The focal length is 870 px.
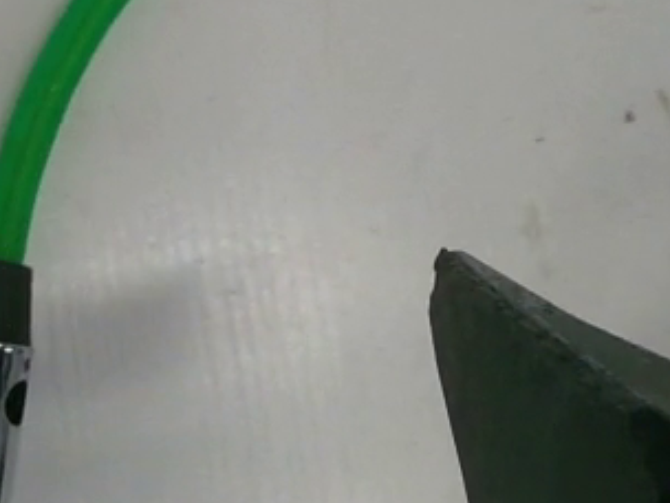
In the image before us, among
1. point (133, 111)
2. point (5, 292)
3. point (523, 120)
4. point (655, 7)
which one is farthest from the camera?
point (655, 7)

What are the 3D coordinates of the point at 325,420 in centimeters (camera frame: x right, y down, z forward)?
(-0.3, 4.5, 24.2)

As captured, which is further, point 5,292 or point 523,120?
point 523,120

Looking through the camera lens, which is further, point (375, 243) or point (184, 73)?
point (375, 243)

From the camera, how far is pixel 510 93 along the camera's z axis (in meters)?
0.273

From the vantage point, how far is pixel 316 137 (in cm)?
24.5

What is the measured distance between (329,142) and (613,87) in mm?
102

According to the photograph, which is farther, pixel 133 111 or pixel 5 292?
pixel 133 111

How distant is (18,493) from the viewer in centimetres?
20.8

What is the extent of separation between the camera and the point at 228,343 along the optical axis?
0.232 meters

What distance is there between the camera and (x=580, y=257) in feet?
0.917

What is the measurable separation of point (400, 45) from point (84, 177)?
10.2 centimetres

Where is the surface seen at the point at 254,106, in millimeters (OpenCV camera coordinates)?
(-22, -40, 238)

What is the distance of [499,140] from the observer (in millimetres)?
270

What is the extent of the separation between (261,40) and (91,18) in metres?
0.050

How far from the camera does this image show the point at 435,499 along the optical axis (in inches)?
10.02

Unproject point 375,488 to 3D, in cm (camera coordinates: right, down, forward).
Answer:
(1.0, 6.4, 24.7)

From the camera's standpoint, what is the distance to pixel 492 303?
0.123 metres

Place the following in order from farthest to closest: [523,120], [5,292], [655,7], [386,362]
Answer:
[655,7] → [523,120] → [386,362] → [5,292]

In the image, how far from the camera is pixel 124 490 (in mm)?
218

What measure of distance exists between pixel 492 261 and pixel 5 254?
141mm

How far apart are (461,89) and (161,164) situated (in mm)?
96

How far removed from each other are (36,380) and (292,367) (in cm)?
6.8
